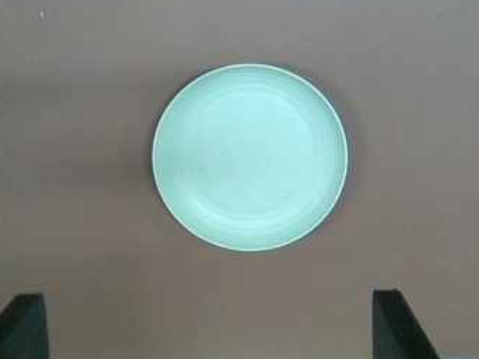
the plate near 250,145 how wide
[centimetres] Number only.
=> 22.5
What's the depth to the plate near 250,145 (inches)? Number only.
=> 25.8
